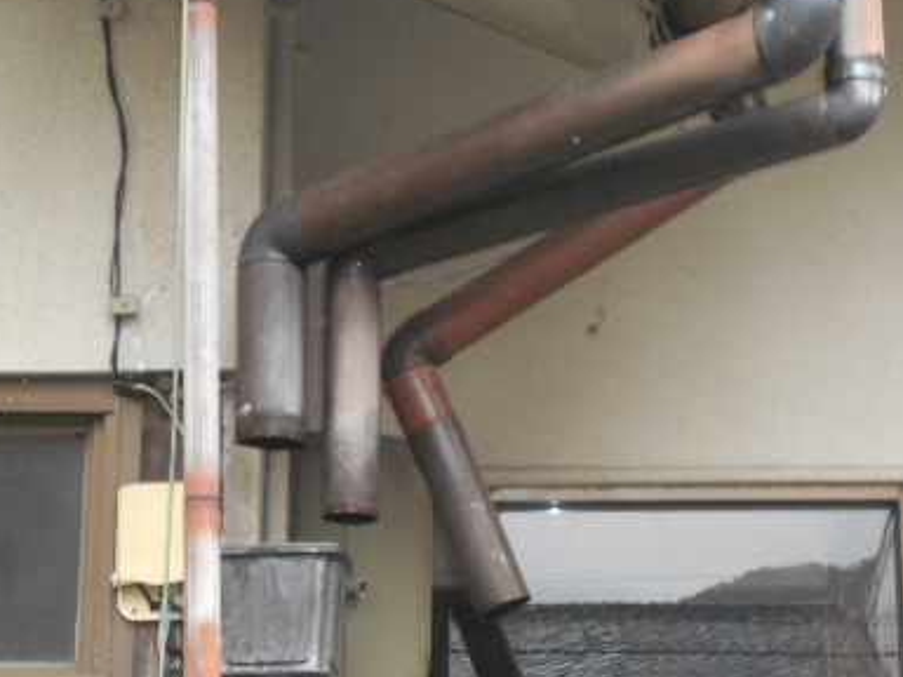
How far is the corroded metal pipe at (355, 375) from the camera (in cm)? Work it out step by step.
Edge pixels: (353, 258), (350, 523)
Real size ≈ 29.5 cm
Size in the image = √((353 - 350)² + (523 - 258)²) = 265 px
Focal length ≈ 2870 px
Distance = focal length × real size / size in the image = 2870 × 29.5 / 265 = 319.5 cm
